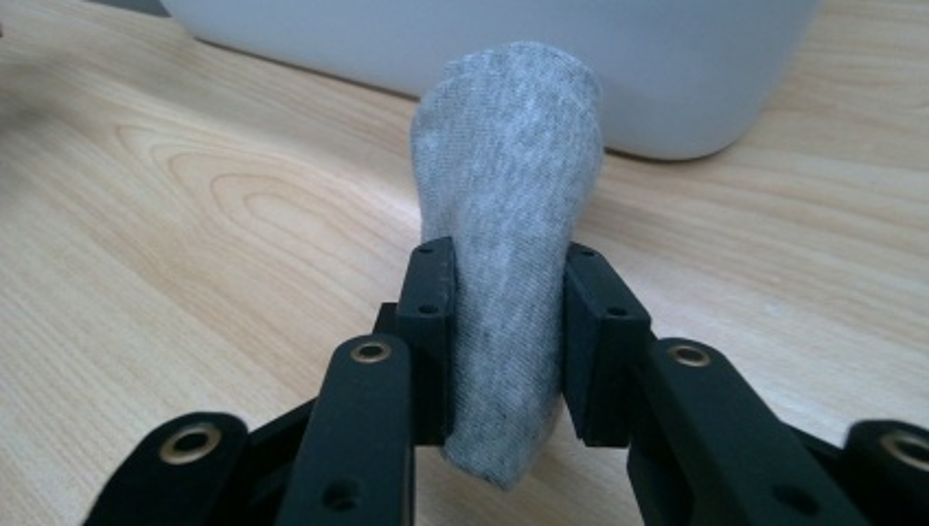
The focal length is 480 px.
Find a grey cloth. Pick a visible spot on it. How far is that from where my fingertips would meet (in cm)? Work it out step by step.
Where the fingertips would meet: pixel (501, 290), depth ≈ 11.2 cm
Grey cloth: pixel (505, 134), depth ≈ 9.3 cm
Forward = object depth - fingertip depth = 9.3 - 11.2 = -1.9 cm
Right of the fingertips ≈ -0.1 cm
Down from the fingertips ≈ -3.2 cm
Straight-line distance = √(forward² + right² + down²) = √((-1.9)² + (-0.1)² + (-3.2)²) = 3.7 cm
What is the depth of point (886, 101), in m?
0.17
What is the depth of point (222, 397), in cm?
14.0
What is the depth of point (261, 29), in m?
0.22
